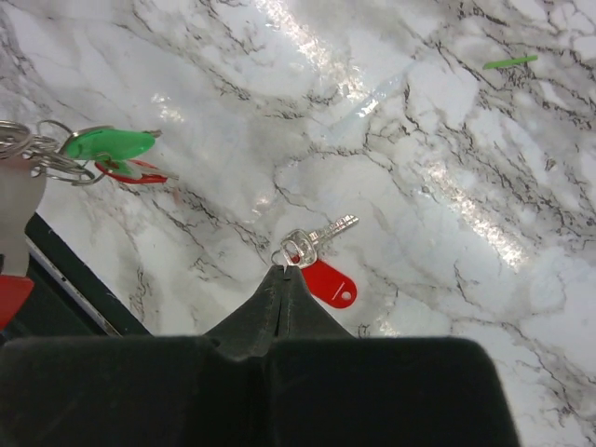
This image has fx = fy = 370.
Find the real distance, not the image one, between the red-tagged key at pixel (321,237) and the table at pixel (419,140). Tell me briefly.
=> Approximately 8.4 cm.
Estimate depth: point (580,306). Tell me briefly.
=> Somewhere near 22.0 cm.
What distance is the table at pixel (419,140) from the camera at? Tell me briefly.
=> Roughly 21.7 cm from the viewpoint.
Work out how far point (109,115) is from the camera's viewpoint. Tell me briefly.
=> 24.5 cm from the camera.
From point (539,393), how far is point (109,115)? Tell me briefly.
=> 33.8 cm or so.
